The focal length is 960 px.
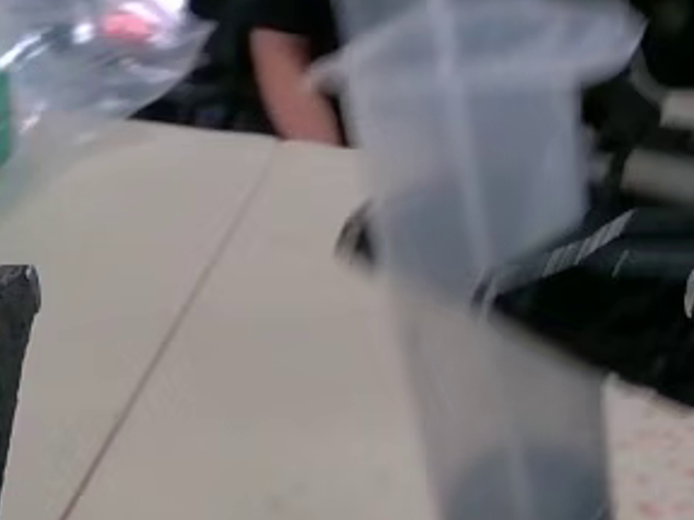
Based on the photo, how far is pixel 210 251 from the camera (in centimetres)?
56.7

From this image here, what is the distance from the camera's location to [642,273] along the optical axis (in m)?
0.164

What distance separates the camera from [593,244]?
0.165 metres

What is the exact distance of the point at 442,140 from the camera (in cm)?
15.9

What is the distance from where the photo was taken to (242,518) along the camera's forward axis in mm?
391

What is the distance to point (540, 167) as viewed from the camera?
16.3 cm

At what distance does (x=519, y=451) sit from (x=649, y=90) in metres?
0.103

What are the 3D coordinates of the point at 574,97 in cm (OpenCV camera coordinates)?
(3.8, -2.8, 16.4)

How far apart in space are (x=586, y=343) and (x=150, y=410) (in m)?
0.312

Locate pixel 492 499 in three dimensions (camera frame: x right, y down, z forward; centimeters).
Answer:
(2.9, 4.8, 19.4)

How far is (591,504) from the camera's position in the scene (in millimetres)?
200

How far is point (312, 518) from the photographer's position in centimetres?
39.4

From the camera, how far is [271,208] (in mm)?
620

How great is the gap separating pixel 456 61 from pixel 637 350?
0.061 m

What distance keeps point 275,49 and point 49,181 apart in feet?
1.811

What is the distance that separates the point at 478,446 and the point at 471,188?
0.055 m

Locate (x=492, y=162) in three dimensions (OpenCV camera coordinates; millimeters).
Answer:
(24, -16, 160)
